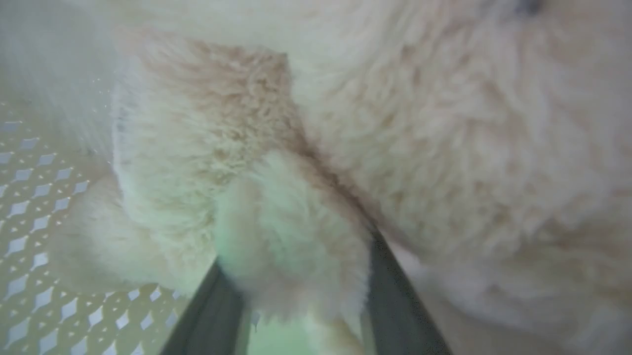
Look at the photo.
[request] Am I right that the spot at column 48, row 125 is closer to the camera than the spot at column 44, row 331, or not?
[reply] Nope.
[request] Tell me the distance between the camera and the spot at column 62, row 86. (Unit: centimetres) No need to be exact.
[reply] 14
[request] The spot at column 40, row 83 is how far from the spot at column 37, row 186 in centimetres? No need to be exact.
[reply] 6
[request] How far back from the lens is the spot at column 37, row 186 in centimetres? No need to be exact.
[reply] 12
